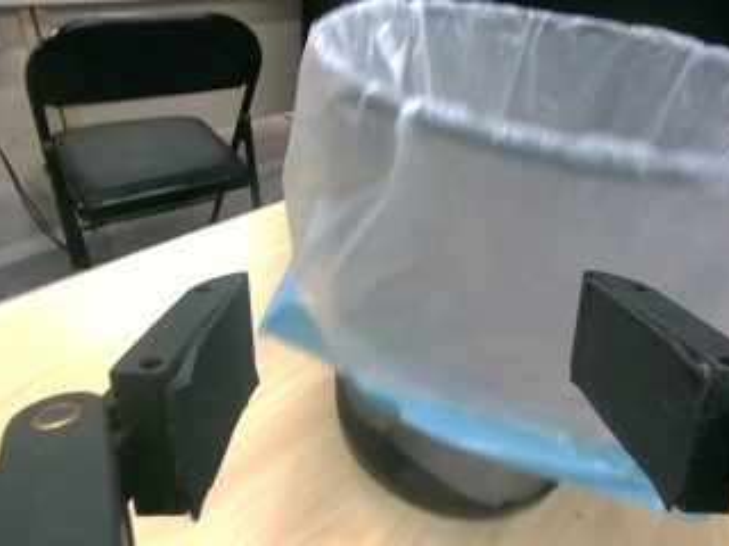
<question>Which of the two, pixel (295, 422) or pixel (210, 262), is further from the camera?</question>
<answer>Pixel (210, 262).</answer>
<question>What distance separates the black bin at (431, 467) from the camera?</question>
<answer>12.9 inches.</answer>
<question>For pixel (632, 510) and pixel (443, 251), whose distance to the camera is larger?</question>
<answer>Pixel (632, 510).</answer>
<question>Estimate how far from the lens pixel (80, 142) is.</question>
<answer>46.5 inches.</answer>
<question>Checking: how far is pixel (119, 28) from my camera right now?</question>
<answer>33.2 inches.</answer>
